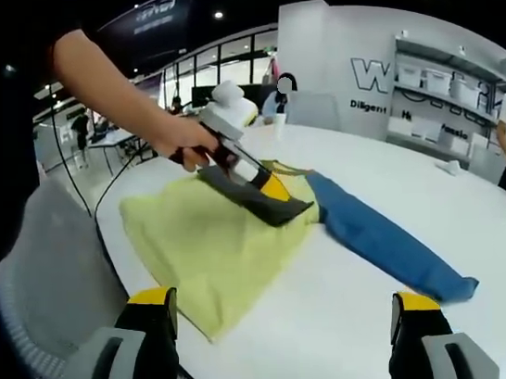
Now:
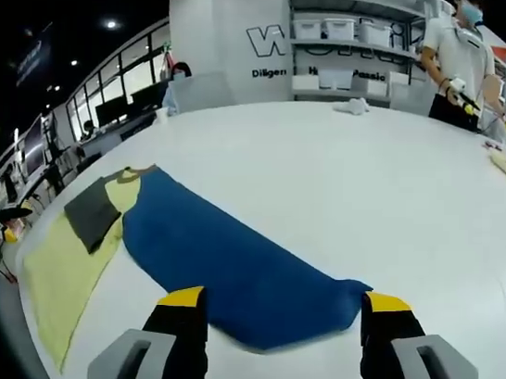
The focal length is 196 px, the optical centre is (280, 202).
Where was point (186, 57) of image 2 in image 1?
[292, 69]
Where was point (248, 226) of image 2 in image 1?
[418, 240]
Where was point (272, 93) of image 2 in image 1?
[367, 127]
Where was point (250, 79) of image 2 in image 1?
[348, 108]
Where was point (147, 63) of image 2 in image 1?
[247, 62]
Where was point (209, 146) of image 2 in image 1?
[357, 171]
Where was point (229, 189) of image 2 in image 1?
[395, 213]
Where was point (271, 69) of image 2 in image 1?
[369, 103]
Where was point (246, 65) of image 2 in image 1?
[347, 93]
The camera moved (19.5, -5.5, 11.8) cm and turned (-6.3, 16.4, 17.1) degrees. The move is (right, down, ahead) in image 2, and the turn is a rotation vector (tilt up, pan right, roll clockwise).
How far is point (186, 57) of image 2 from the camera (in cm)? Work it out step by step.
In image 1: (292, 69)
Lens distortion: too large to triangulate
Estimated depth ≈ 186.2 cm
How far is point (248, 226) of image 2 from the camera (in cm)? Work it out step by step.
In image 1: (418, 240)
Lens distortion: too large to triangulate
Estimated depth ≈ 22.2 cm
